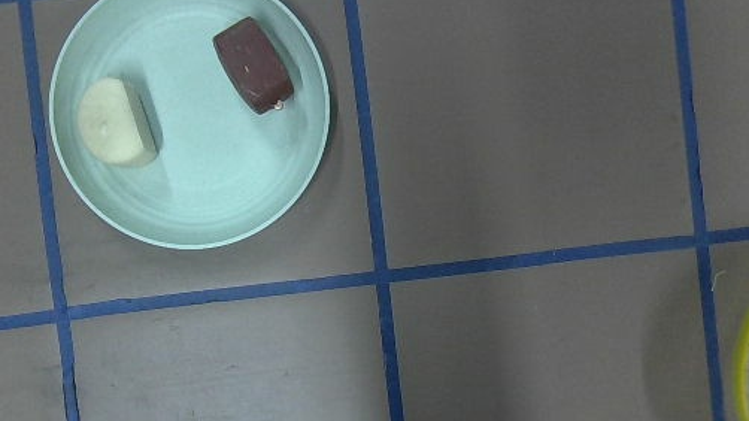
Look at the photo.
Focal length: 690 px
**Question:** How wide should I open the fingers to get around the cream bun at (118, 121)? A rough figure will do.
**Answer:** The cream bun at (118, 121): about 5 centimeters.

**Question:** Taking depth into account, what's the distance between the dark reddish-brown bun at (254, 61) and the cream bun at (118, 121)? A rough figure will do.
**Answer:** Estimated: 10 centimeters.

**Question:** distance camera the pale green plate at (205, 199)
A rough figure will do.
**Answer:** Around 51 centimeters.

